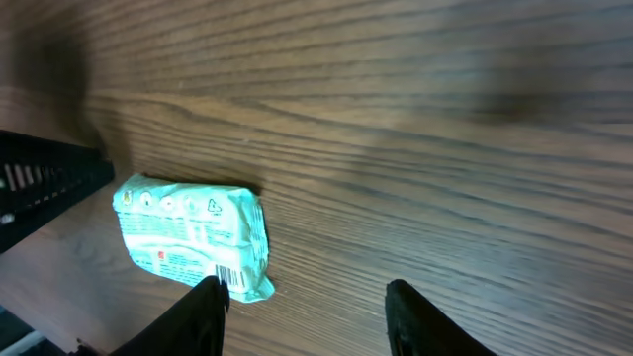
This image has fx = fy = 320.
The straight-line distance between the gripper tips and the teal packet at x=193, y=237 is fourteen centimetres.
